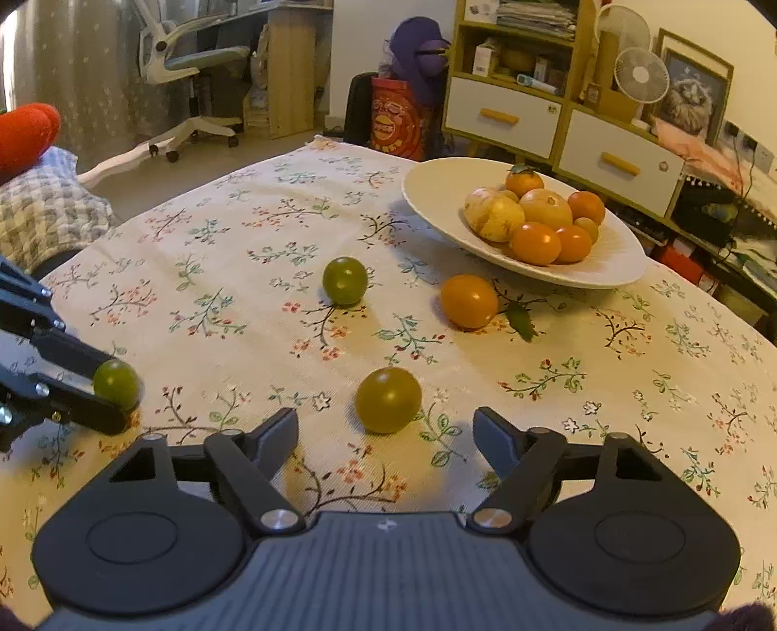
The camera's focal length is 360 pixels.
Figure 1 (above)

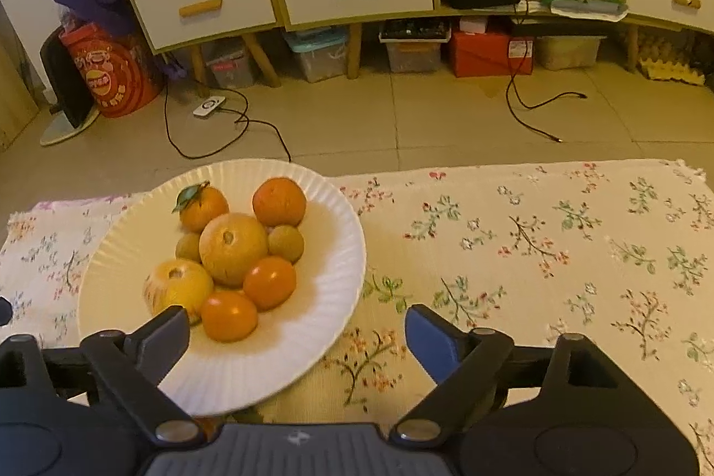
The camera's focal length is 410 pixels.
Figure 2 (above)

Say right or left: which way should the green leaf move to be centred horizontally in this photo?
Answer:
right
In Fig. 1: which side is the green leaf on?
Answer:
right
